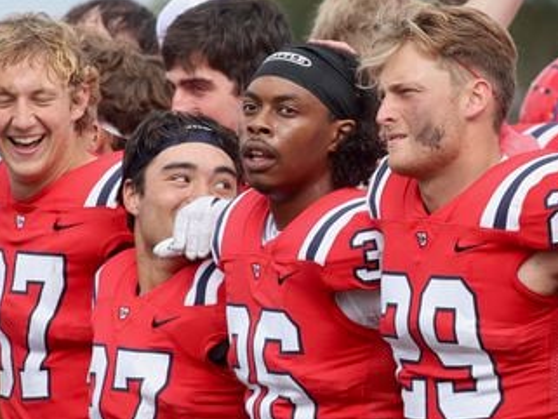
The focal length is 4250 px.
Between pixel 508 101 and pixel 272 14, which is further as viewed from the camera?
pixel 272 14

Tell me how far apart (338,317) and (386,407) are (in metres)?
0.26

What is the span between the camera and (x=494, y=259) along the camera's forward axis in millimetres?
9878

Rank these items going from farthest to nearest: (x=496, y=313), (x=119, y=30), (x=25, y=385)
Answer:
1. (x=119, y=30)
2. (x=25, y=385)
3. (x=496, y=313)

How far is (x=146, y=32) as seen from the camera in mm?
16513

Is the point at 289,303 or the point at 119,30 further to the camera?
the point at 119,30

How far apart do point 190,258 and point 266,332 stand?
0.78m

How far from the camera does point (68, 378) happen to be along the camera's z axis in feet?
39.1

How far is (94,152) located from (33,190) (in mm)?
679

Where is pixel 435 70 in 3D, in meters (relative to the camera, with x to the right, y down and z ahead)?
(0.38, -0.34, 10.30)

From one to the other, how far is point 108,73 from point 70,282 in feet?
6.05

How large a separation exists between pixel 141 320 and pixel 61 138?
1028 mm

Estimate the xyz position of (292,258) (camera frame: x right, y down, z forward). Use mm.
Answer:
(35, 122, 10662)

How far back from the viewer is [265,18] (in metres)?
13.3

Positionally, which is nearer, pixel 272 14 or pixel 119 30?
pixel 272 14

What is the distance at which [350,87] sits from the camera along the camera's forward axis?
11062 millimetres

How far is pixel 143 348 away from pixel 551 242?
1.83m

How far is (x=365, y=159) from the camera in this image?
11.2 m

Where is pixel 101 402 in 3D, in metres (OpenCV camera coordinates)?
(-0.47, 0.51, 11.32)

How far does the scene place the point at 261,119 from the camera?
1090cm

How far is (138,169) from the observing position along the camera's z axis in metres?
11.7

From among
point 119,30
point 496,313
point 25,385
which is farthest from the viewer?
point 119,30

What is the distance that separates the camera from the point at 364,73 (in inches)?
436
